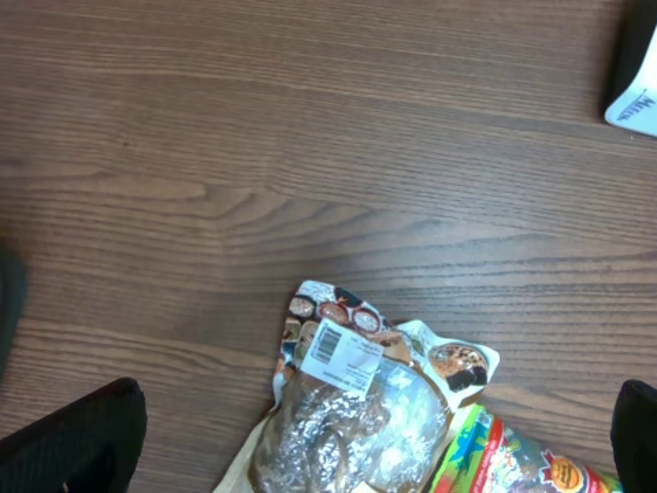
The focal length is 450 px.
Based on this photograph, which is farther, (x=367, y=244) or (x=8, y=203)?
(x=8, y=203)

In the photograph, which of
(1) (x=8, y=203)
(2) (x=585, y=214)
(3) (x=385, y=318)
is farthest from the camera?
(1) (x=8, y=203)

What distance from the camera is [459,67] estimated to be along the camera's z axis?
354 millimetres

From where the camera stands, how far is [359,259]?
0.347 metres

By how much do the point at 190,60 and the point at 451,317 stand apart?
0.294 meters

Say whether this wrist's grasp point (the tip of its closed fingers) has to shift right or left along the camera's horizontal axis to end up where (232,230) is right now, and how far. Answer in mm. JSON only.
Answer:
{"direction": "left", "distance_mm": 83}

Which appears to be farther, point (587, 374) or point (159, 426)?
point (159, 426)

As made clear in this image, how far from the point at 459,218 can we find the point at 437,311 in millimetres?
75

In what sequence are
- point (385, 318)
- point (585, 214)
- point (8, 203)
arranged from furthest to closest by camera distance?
point (8, 203) > point (585, 214) > point (385, 318)

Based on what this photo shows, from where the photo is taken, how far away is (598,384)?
1.052 ft

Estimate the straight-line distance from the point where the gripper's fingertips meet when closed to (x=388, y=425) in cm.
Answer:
22.4

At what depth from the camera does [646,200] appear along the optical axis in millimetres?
330

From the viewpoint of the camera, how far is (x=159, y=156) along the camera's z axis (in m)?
0.369

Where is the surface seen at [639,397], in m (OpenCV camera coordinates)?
(0.057, 0.028, 0.076)

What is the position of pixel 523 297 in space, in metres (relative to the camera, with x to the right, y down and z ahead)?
(0.152, 0.040, 0.332)

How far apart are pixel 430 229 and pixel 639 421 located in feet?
0.900

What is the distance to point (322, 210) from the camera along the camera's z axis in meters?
0.353

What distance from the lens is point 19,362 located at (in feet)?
1.192

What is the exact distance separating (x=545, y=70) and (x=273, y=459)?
0.364 meters

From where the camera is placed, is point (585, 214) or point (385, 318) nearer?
point (385, 318)

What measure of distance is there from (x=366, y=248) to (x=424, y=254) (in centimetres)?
4.6

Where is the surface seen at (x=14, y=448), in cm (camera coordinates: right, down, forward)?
(-4.5, 2.9, 6.9)

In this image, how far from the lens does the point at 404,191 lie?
348 millimetres

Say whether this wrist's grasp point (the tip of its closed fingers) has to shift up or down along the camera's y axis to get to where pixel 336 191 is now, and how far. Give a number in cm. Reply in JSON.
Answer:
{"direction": "up", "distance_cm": 7.8}

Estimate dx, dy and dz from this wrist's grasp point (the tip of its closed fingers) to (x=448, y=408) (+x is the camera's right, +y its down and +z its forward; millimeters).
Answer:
(75, 80, 209)

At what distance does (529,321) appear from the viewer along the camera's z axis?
0.330m

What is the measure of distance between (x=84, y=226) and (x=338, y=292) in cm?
21.1
